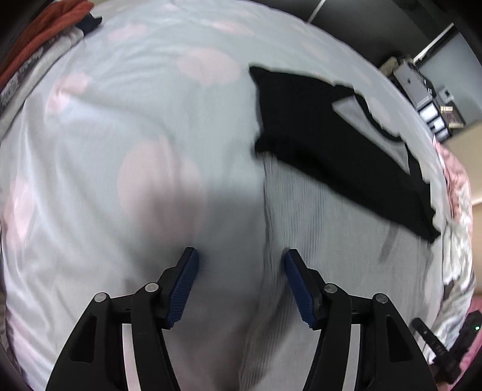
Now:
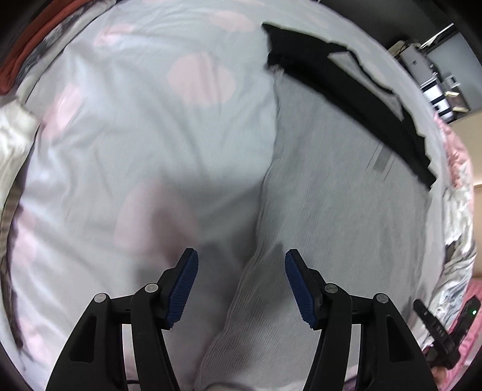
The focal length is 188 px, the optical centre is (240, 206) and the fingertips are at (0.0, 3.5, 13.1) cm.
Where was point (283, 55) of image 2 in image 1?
[280, 140]
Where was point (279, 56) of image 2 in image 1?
[273, 141]
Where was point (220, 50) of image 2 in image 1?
[188, 126]
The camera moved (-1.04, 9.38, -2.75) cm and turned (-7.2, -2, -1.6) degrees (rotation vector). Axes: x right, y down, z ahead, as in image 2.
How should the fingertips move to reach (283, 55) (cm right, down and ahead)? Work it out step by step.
Same point in image 1: (280, 140)
Lens distortion: too large to triangulate
Depth by eye ≈ 15.4 cm
Right of the camera ≈ 4.8 cm
Down from the camera ≈ -16.7 cm
From the fingertips = (right, down, depth) - fingertips = (4.8, -16.7, 15.4) - (0.0, 3.5, 13.1) = (4.8, -20.2, 2.3) cm
Between the fingers? no
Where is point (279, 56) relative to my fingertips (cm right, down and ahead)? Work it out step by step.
Same point in image 1: (273, 141)
Lens distortion: too large to triangulate
Depth by eye ≈ 15.5 cm
Right of the camera ≈ 4.3 cm
Down from the camera ≈ -16.6 cm
From the fingertips = (right, down, depth) - fingertips = (4.3, -16.6, 15.5) - (0.0, 3.5, 13.1) = (4.3, -20.1, 2.4) cm
Between the fingers? no
